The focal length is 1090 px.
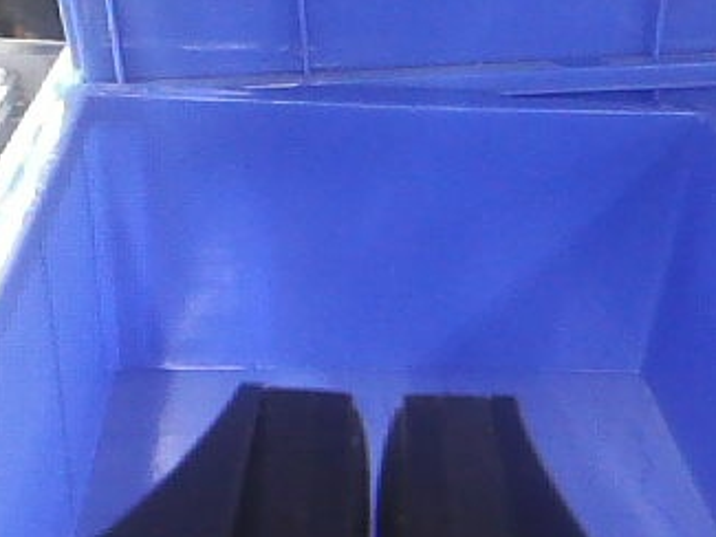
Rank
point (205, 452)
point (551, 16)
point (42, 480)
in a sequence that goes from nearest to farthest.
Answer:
1. point (205, 452)
2. point (42, 480)
3. point (551, 16)

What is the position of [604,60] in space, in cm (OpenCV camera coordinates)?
(13.4, -11.3, 58.7)

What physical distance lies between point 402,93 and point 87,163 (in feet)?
0.545

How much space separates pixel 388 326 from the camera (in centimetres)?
62.0

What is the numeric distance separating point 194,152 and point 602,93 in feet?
0.736

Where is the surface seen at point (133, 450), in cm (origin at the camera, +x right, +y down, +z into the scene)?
(-11.5, 9.3, 56.3)

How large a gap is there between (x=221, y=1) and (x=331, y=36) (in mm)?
60

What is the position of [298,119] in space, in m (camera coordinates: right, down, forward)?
(-0.031, -0.077, 0.560)

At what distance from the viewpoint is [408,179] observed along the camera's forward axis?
1.899 ft

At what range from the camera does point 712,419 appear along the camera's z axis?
543 millimetres

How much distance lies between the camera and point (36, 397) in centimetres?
42.7

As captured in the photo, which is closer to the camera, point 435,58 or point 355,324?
point 435,58

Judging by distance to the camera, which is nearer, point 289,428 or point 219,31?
point 289,428

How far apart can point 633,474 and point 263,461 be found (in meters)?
0.495

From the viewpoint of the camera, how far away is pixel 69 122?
1.727 ft

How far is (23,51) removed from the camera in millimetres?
1031

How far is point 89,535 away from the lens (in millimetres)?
500

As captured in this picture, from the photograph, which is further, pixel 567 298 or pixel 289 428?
pixel 567 298

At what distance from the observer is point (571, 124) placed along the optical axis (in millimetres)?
569

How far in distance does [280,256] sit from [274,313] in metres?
0.036

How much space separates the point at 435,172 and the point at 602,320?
135mm

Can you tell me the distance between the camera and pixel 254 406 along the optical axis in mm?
111

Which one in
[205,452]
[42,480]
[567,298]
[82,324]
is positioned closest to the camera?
[205,452]
